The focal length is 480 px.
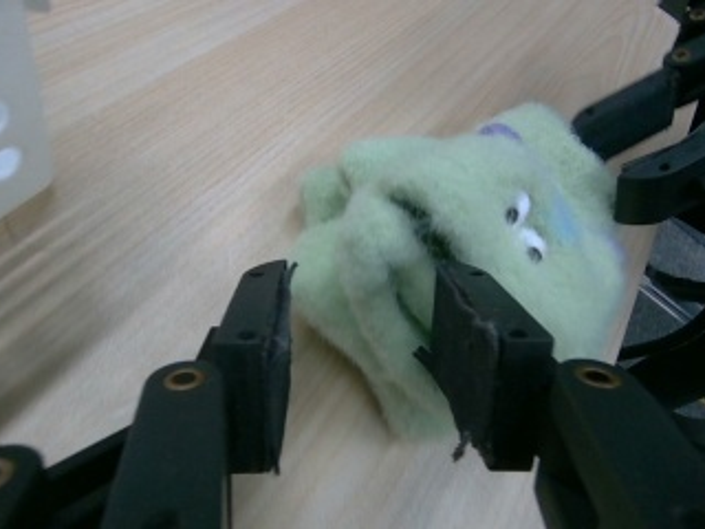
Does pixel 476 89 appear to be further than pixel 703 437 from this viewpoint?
Yes

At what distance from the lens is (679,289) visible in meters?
1.297

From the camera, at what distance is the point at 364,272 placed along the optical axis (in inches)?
4.00

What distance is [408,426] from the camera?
0.430ft

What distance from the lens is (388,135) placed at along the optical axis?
0.192 m

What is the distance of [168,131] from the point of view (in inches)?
6.04

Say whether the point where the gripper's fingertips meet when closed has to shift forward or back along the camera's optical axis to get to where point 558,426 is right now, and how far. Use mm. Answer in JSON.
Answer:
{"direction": "back", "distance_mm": 46}

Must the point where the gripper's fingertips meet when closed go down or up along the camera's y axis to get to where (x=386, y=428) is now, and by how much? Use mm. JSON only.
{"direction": "down", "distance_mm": 39}

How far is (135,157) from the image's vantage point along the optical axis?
14.5 centimetres

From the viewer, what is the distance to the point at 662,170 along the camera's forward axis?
147mm

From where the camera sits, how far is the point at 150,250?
0.437ft

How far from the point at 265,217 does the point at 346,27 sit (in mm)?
113

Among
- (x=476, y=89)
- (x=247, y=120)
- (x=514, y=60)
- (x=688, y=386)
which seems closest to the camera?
(x=247, y=120)

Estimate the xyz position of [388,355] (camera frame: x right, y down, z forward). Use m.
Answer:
(0.008, 0.019, 0.103)

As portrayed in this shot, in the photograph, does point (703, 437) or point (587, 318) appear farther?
point (587, 318)

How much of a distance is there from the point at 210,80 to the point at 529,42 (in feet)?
0.613

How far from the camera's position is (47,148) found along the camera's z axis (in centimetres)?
11.5

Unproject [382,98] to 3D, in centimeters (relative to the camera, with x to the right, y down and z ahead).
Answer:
(1.2, -7.0, 20.1)

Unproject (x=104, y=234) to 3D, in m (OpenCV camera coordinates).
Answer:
(-0.070, -0.008, 0.130)

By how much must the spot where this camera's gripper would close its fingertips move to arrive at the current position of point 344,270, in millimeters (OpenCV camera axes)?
(-5, -6, -5)

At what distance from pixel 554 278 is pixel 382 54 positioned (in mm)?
146

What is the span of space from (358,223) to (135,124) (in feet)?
0.307

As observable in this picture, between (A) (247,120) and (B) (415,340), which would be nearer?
(B) (415,340)

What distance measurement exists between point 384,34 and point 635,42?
0.199 meters

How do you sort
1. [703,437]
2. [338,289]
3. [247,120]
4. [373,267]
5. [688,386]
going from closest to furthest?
[703,437] → [373,267] → [338,289] → [247,120] → [688,386]

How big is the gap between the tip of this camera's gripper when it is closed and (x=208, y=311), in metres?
0.047
